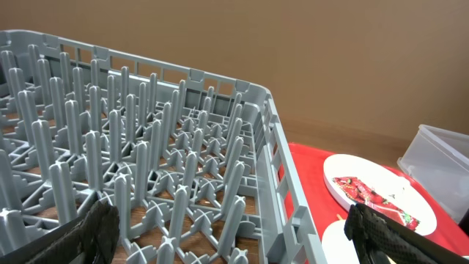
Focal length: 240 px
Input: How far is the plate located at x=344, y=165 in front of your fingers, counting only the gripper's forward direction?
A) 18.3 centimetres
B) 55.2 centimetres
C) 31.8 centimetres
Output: C
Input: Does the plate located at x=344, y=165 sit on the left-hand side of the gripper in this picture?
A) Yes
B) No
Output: B
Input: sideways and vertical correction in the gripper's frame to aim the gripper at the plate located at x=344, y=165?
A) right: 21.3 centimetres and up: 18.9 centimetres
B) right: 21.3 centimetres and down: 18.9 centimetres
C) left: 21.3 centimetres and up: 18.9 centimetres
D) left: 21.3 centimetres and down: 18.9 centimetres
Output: B
